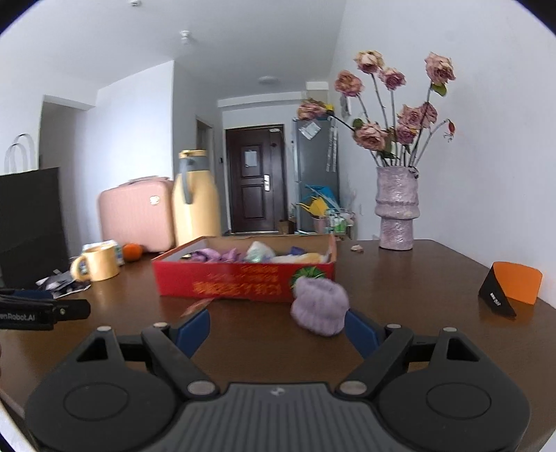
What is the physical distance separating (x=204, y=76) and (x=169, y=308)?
3.942m

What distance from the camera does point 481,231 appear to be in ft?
1.745

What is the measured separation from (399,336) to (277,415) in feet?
0.197

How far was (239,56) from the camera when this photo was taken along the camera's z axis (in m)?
2.634

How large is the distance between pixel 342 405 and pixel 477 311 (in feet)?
1.344

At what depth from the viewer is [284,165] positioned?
486.4cm

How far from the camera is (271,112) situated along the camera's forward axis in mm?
4588

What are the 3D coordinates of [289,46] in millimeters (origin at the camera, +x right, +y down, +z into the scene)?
(124, -2462, 2422)

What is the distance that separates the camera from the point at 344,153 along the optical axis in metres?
2.691

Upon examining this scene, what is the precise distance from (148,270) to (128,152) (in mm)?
2971

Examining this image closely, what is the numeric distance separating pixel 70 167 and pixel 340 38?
4.029 m

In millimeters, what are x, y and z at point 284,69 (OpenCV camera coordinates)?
(83, -2615, 3086)

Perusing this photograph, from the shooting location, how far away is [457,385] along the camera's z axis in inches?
2.03

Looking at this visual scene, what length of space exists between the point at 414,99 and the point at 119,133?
3.400m

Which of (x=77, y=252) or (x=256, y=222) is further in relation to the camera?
(x=256, y=222)

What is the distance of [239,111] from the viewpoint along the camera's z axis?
4.619 m

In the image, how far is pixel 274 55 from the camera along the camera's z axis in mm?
2669

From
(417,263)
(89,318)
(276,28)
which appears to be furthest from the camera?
(276,28)

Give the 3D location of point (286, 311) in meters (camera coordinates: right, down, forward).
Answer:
(0.011, 0.095, 0.392)

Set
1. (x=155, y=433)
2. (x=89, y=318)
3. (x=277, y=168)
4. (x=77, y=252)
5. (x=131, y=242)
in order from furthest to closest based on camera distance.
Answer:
(x=277, y=168) → (x=77, y=252) → (x=131, y=242) → (x=89, y=318) → (x=155, y=433)

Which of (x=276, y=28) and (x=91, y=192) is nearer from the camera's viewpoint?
(x=276, y=28)

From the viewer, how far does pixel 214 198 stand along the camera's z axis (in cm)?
72.8

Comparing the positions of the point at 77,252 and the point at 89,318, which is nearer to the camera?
the point at 89,318
